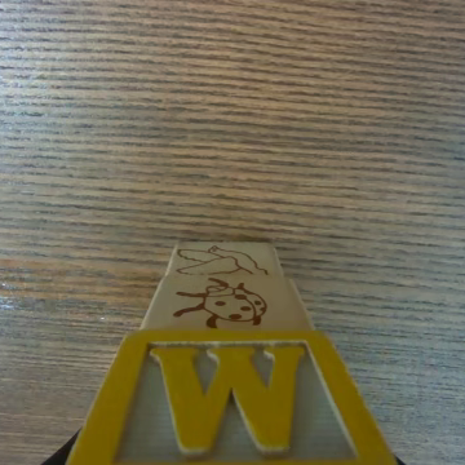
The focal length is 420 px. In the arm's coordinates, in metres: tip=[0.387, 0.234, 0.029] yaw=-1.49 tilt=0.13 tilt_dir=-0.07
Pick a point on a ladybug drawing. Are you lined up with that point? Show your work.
Ladybug drawing: at (233, 304)
Going straight down, the gripper lands at: (225, 305)
Gap right in the image ≈ 0.002 m
Gap up in the image ≈ 0.022 m
Image right, in the arm's axes = (cos(yaw), sin(yaw)) = (cos(-1.49), sin(-1.49)) = (0.081, -0.997)
Image up, in the arm's axes = (-sin(yaw), cos(yaw)) = (0.997, 0.081)
Move = gap right × image right + gap up × image up = 0.002 × (0.081, -0.997) + 0.022 × (0.997, 0.081) = (0.022, 0.000) m
Goal = tip + move = (0.387, 0.234) + (0.022, 0.000) = (0.409, 0.234) m
Distance to move = √(0.022² + 0.000²) = 0.022 m
Lined up (within 0.02 m)? 0.022 ≥ 0.02, so no
